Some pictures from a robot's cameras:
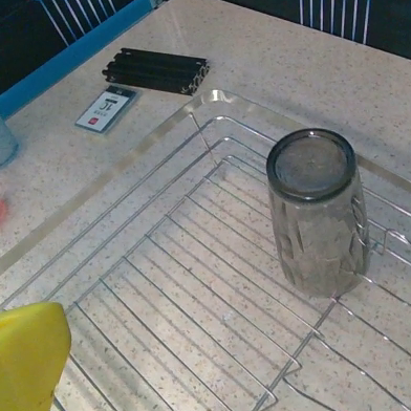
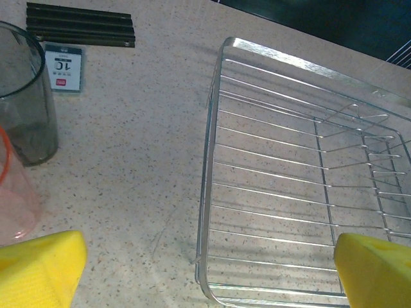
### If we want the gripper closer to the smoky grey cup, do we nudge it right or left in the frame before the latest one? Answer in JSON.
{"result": "right"}

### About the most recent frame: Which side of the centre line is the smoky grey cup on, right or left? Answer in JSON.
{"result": "left"}

